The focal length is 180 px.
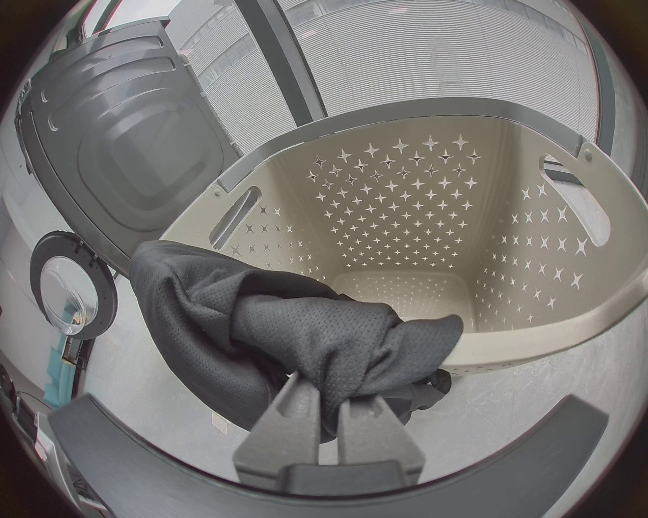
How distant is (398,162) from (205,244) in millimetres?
267

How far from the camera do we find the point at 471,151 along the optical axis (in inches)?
6.35

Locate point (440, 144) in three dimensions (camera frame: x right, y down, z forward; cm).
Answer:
(15.0, -14.7, 17.5)

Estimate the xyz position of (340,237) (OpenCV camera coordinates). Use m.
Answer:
(0.034, -0.044, 0.363)

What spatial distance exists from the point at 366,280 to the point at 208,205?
36.7cm

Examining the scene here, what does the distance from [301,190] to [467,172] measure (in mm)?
256

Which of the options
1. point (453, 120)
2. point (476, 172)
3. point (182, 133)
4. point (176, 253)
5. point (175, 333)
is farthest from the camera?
point (182, 133)

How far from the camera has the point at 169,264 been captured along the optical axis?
0.07m

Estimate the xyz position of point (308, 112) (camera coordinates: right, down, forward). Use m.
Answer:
(-0.052, -0.497, 0.487)

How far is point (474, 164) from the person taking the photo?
171mm

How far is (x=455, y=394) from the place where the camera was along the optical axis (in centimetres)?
21.3

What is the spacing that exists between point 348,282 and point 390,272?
0.356ft

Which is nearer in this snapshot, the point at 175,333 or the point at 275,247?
the point at 175,333

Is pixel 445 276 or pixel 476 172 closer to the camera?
pixel 476 172

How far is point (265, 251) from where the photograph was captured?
0.26 m

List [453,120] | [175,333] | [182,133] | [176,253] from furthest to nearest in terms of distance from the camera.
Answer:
[182,133]
[453,120]
[176,253]
[175,333]

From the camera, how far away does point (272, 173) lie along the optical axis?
0.25 meters

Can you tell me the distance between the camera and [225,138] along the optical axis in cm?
34.7

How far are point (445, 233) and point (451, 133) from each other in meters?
0.17

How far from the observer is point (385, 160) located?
0.22 meters

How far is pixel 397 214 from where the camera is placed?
28.3 cm

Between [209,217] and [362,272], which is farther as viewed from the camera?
[362,272]

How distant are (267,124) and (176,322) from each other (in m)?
0.88
